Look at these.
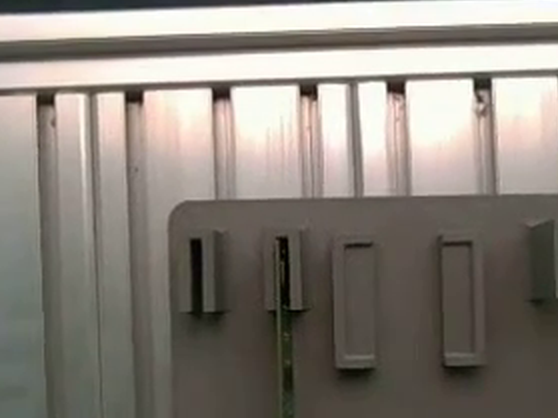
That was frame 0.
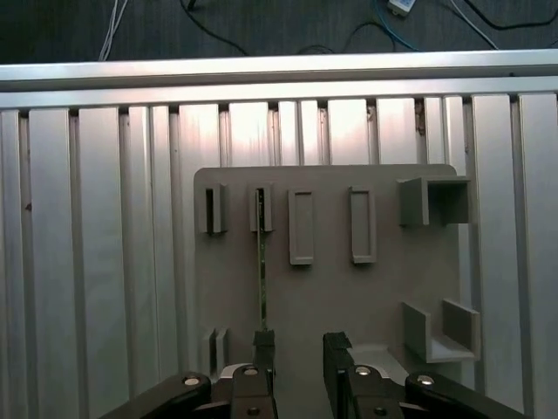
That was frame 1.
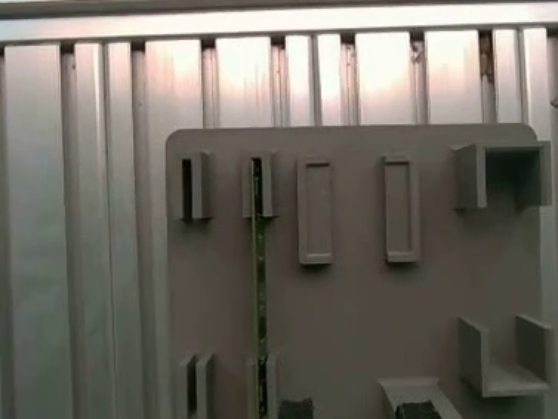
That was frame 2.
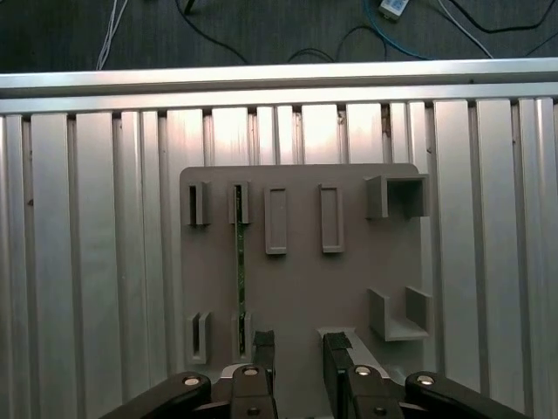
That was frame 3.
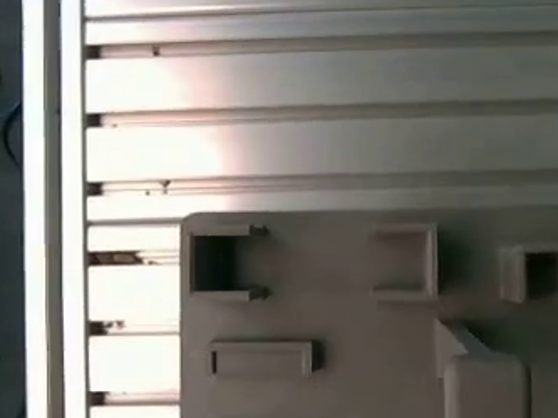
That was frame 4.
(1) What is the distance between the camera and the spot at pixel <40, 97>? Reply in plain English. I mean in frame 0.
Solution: The camera is 15.0 inches from the spot at pixel <40, 97>.
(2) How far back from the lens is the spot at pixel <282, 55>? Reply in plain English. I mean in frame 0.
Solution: The camera is 14.6 inches from the spot at pixel <282, 55>.
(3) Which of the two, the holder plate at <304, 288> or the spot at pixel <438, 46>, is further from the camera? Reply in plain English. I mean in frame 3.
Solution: The spot at pixel <438, 46>, I'd say.
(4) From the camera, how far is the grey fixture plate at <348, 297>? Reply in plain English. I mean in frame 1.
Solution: Looks like 10.5 inches.
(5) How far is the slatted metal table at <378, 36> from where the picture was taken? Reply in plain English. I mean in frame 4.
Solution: I'd estimate 14.8 inches.
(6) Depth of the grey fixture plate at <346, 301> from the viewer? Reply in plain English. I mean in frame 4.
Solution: About 14.2 inches from the camera.
